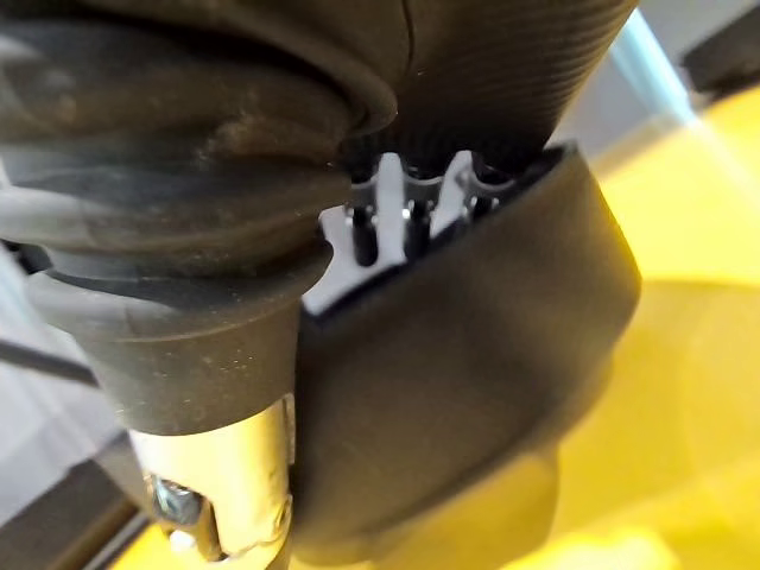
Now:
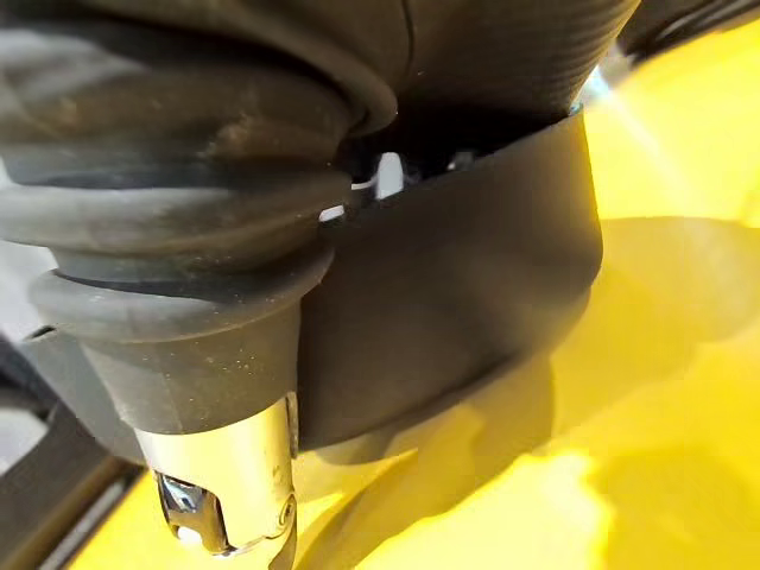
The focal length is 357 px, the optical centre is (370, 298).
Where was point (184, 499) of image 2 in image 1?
on the gripper
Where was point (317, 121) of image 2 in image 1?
on the gripper
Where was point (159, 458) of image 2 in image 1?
on the gripper
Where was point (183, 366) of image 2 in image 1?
on the gripper
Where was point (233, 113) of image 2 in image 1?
on the gripper
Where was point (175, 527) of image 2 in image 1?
on the gripper
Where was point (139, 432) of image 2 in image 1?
on the gripper
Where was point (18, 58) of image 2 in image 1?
on the gripper
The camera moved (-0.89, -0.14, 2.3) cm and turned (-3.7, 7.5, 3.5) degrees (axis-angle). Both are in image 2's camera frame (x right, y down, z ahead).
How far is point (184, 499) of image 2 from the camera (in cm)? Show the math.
Same point in image 1: it moves with the camera, so can't triangulate
Depth by eye ≈ 6.9 cm
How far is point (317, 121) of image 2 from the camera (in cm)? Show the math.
Same point in image 1: it moves with the camera, so can't triangulate
Depth by eye ≈ 5.4 cm
